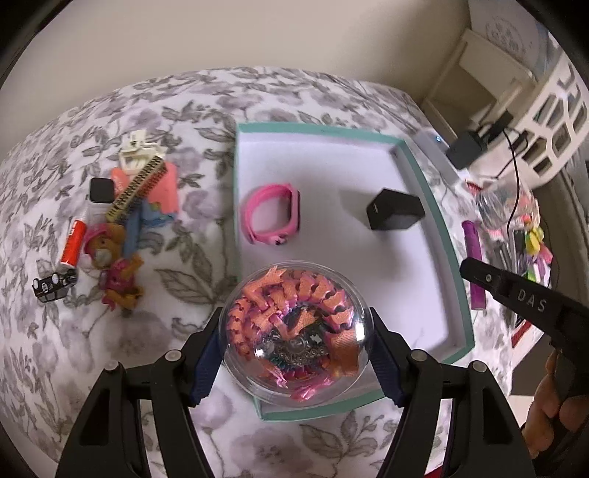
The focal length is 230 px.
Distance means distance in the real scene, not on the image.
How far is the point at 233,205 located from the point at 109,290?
14.6 cm

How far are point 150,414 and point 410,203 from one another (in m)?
0.328

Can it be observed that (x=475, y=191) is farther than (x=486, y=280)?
Yes

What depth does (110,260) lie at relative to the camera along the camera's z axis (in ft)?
0.470

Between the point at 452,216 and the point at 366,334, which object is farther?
the point at 452,216

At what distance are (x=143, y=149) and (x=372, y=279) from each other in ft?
0.934

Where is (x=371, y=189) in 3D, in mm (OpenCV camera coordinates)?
(95, -77, 257)

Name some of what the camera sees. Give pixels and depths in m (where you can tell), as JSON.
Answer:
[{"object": "pink band", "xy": [272, 215]}, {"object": "teal-rimmed tray", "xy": [444, 236], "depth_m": 0.225}, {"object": "black charger block", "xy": [396, 214], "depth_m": 0.201}]

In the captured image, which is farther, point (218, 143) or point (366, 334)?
point (218, 143)

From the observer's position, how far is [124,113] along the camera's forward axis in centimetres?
25.4

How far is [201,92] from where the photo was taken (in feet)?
0.943

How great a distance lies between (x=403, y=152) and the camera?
27.6cm

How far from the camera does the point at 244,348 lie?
3.59 inches

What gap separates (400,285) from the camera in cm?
21.7

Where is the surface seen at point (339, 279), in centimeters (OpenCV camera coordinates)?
(2.1, 1.3, 10.5)

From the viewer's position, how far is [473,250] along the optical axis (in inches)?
5.94

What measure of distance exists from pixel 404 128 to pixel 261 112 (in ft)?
0.857

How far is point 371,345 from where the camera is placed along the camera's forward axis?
0.092 metres
